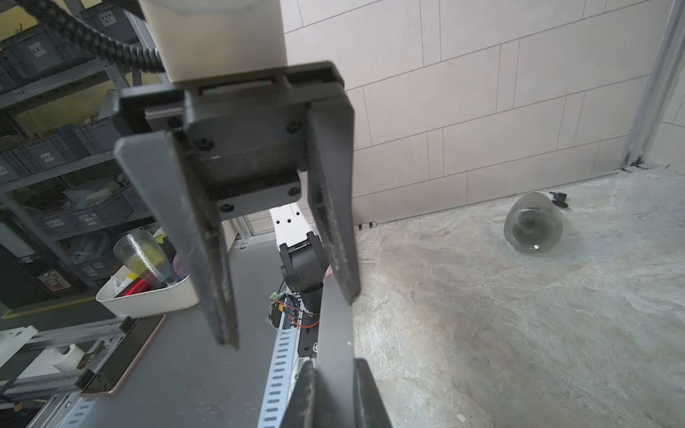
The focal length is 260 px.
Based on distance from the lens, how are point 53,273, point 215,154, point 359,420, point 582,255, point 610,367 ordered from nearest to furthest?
point 359,420
point 215,154
point 610,367
point 582,255
point 53,273

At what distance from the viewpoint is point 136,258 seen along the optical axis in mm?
594

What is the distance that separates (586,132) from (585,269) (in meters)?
0.390

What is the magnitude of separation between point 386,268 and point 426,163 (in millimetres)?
299

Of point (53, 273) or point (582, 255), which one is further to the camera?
point (53, 273)

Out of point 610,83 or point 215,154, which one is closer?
point 215,154

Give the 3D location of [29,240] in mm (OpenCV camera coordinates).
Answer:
(-2790, 219, 2172)

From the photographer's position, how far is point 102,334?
1.847 feet

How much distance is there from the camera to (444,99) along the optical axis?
2.028 feet

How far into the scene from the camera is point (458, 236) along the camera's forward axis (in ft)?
1.873

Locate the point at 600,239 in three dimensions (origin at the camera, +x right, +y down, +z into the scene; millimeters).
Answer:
(464, 44, 480)

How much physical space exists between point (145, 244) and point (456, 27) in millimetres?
842

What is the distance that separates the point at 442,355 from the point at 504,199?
0.425 m

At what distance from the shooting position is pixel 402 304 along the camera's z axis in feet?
1.521

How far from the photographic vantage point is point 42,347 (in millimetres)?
588

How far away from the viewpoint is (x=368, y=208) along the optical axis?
2.481 ft

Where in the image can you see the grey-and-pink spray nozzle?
[335,331]

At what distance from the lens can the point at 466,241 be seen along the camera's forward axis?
0.554 m
